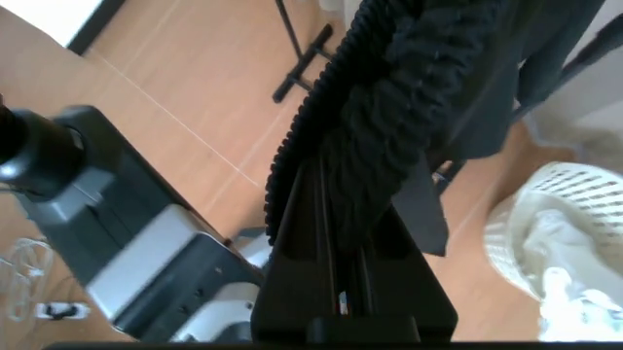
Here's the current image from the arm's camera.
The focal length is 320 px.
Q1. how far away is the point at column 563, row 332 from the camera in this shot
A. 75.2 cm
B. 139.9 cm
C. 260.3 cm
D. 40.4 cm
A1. A

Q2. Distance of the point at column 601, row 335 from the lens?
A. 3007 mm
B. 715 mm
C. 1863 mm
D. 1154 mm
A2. B

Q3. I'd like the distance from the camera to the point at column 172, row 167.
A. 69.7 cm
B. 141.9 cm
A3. B

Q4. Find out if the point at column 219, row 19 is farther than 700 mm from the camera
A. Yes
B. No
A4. A

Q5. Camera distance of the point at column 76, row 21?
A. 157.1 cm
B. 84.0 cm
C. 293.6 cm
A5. A

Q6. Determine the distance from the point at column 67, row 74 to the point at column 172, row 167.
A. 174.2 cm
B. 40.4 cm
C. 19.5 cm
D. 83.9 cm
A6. D

